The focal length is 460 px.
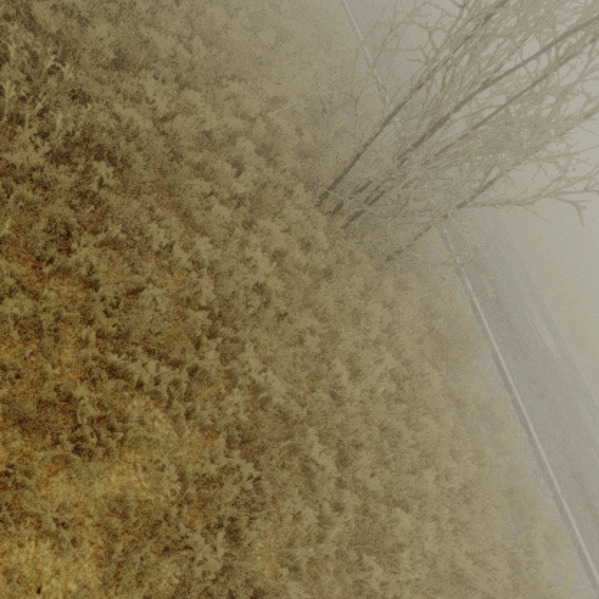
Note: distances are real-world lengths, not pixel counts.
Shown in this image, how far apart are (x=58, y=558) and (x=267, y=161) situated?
8802 millimetres

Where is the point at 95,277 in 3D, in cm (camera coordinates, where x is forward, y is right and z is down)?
(609, -280, -28)

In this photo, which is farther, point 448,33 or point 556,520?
point 556,520

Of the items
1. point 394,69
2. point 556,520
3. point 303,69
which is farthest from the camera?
point 394,69

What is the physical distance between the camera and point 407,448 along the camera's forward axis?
852cm

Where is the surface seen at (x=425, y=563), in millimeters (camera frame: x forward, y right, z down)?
(7778, 2151, 4562)

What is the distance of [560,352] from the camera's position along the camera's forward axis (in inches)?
721

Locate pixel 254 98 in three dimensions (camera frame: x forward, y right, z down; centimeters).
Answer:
(1168, -115, -488)

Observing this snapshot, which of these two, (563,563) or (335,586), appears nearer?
(335,586)

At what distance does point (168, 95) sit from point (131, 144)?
1.89m

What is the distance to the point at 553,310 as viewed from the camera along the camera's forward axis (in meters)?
21.5

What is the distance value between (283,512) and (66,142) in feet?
21.1

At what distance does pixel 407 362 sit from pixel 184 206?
607cm

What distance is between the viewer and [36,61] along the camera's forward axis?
280 inches

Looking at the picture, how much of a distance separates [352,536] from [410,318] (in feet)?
17.9

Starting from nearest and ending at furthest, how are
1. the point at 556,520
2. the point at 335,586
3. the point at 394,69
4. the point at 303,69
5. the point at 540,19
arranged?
the point at 335,586 < the point at 540,19 < the point at 556,520 < the point at 303,69 < the point at 394,69

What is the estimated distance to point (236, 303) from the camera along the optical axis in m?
7.23

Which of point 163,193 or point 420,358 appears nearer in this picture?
point 163,193

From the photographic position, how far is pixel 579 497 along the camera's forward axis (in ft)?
42.7

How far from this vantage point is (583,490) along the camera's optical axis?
528 inches

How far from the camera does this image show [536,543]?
376 inches

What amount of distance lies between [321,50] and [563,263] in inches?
690

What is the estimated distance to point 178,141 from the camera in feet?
29.0
